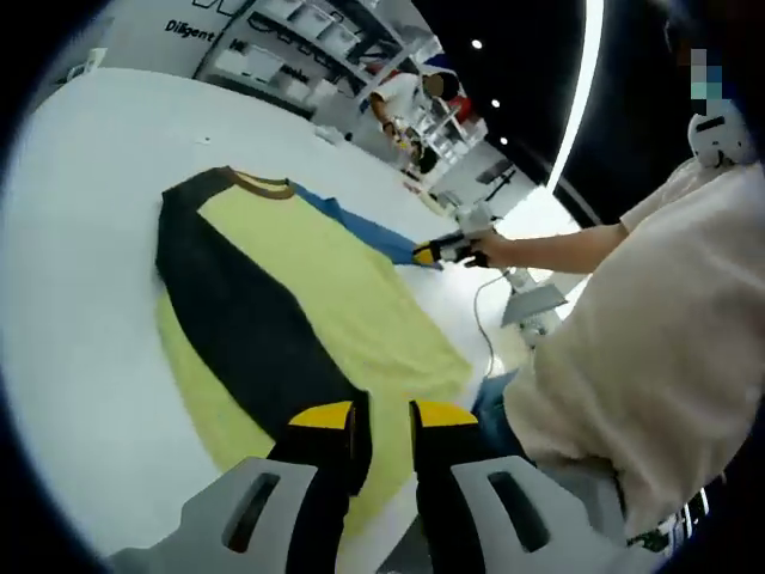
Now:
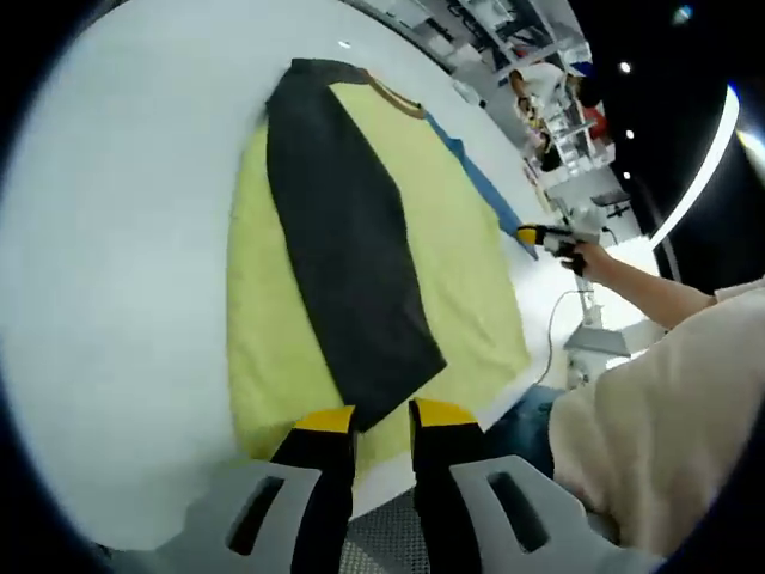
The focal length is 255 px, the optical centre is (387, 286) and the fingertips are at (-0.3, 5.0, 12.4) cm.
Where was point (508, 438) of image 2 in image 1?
[480, 432]
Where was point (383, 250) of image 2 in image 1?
[301, 359]
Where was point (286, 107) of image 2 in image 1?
[172, 257]
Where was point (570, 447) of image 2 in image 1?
[532, 425]
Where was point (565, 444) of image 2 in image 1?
[526, 423]
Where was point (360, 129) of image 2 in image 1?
[241, 250]
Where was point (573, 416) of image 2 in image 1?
[524, 396]
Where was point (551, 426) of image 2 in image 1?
[508, 414]
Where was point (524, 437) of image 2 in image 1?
[490, 429]
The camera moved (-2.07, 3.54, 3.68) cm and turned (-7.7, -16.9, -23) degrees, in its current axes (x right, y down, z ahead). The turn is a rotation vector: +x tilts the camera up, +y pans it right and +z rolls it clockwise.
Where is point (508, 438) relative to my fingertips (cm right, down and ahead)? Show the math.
Match in image 1: (480, 432)
Lens distortion: too large to triangulate
Estimated depth ≈ 21.5 cm
Right of the camera ≈ 13.0 cm
Down from the camera ≈ 16.3 cm
Offset = (right, down, depth) - fingertips = (13.0, 16.3, 21.5) - (-0.3, 5.0, 12.4) = (13.3, 11.3, 9.1) cm
Would closing now pinch that exact spot? no
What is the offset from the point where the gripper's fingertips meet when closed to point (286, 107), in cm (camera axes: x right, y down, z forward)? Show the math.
Match in image 1: (172, 257)
Lens distortion: too large to triangulate
Estimated depth ≈ 15.0 cm
Right of the camera ≈ -7.9 cm
Down from the camera ≈ -14.0 cm
Offset = (right, down, depth) - fingertips = (-7.9, -14.0, 15.0) - (-0.3, 5.0, 12.4) = (-7.6, -19.0, 2.6) cm
Would closing now pinch that exact spot? no
